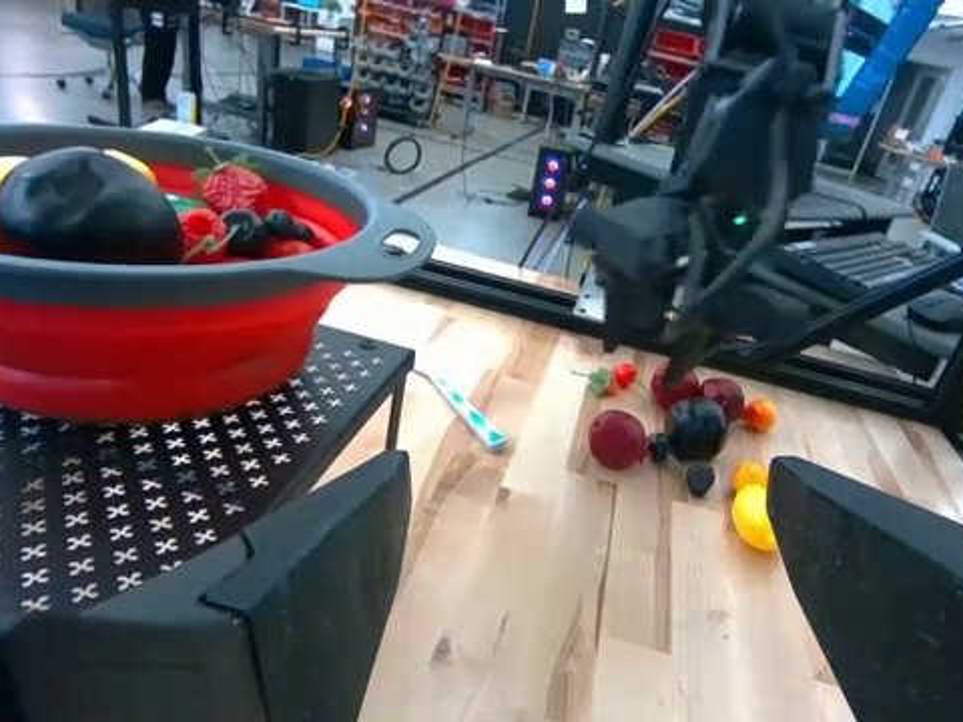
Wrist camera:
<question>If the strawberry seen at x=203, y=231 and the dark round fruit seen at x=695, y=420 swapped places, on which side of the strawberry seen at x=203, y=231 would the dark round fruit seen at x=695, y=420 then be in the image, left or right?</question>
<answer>Left</answer>
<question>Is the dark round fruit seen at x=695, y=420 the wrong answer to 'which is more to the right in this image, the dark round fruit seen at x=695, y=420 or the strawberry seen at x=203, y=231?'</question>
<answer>No</answer>
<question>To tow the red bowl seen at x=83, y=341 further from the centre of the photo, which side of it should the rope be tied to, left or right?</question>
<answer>Left</answer>
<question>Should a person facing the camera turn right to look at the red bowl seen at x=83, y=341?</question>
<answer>Yes</answer>
